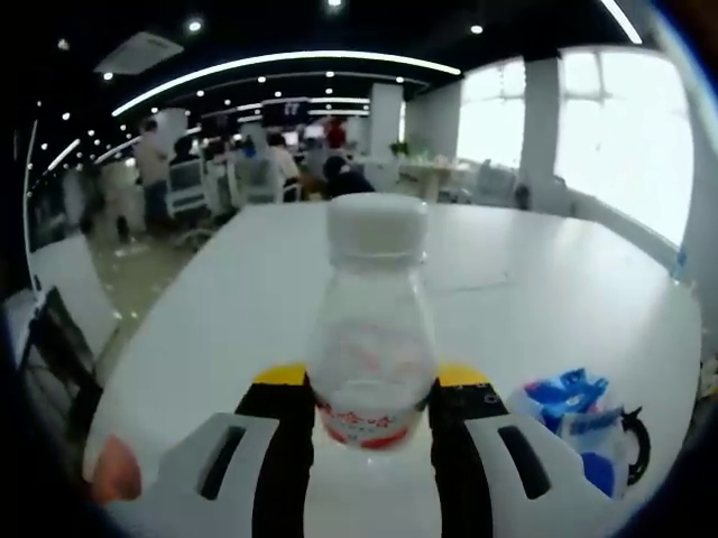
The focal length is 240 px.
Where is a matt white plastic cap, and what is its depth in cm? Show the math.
Pixel: (377, 230)
Edges: (328, 227), (425, 232)
Apparent size = sqrt((425 - 328)^2 + (232 - 227)^2) = 97 px
True size: about 2.9 cm
Depth = focal length * true size / apparent size = 240 * 2.9 / 97 = 7.2 cm
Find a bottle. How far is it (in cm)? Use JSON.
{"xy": [373, 348], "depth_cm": 7.3}
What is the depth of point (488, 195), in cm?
232.7
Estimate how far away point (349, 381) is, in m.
0.076
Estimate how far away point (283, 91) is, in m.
4.156
